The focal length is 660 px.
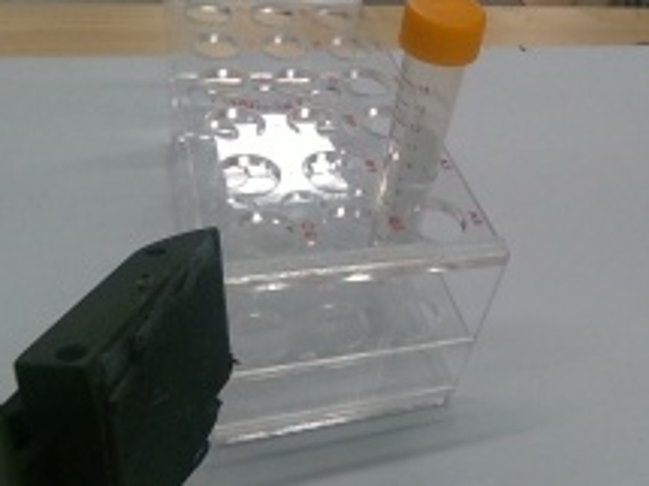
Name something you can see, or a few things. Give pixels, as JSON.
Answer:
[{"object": "clear rack", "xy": [327, 243]}]

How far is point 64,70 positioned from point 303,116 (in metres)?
0.18

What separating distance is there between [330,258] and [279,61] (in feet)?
0.33

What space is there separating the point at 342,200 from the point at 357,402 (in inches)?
2.75

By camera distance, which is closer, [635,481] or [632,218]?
[635,481]

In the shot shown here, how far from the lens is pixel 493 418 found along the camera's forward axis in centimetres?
21.7

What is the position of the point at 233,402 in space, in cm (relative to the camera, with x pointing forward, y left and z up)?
(20.9, 2.7, -5.0)

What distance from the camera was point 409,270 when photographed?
167 millimetres

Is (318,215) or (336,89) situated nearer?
(318,215)

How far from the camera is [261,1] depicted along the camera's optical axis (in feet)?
0.87

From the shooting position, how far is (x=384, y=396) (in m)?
0.21

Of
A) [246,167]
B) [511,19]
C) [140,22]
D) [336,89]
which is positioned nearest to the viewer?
[246,167]

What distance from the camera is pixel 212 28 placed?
24.7 centimetres

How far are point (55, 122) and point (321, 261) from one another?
0.651 feet

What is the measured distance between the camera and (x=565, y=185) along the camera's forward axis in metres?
0.32

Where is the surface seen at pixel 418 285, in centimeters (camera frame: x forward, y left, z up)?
(18.3, -2.7, -1.2)

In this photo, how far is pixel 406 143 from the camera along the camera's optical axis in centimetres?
18.2

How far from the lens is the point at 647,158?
1.123 ft
